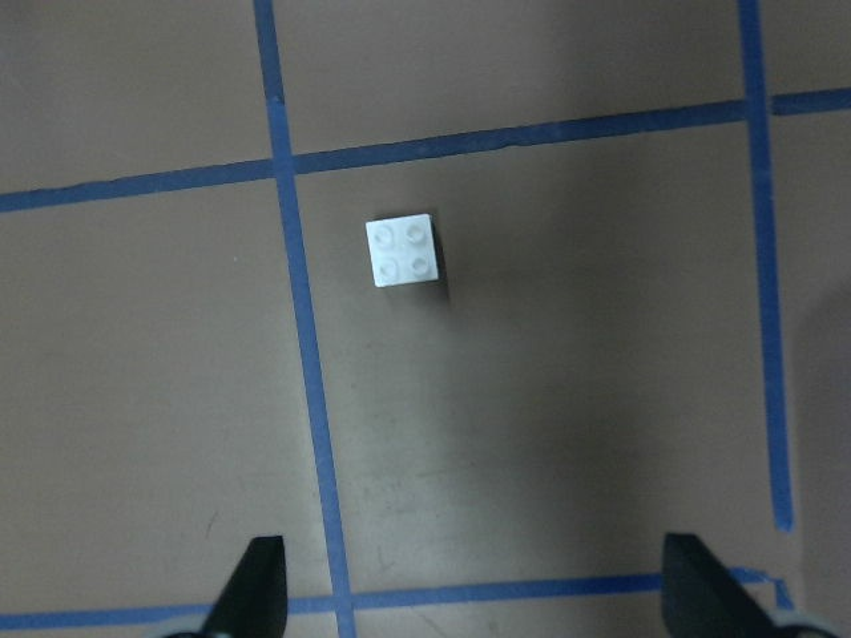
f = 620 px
Operator: How far away from the viewer does the white block sit? A rough figure will do.
Robot: Somewhere near 31 cm.
Operator: need to line up on the white block, how much each way
A rough figure will do.
Robot: Shift it 3 cm to the left and 7 cm up.
